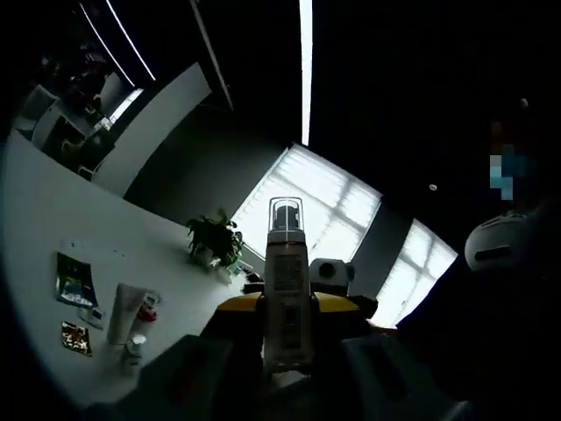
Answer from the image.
Query: How far off is point 296,170 from whoever took this picture?
A. 1.16 meters B. 1.82 meters C. 4.44 meters D. 2.84 meters
Result: D.
Query: Distance from camera: which is greater, point 399,263 or point 213,157?
A. point 213,157 B. point 399,263
Result: A.
Query: Answer this for the image: point 198,296 closer to the camera than point 166,169?
A. No B. Yes
Result: B.
Query: What's the z-distance of point 202,97 from the camera?
A. 0.54 meters B. 2.52 meters C. 1.17 meters D. 0.25 meters
Result: B.
Query: Let me know the depth of point 313,210.
A. 1.69 meters B. 1.09 meters C. 2.64 meters D. 4.10 meters
Result: C.
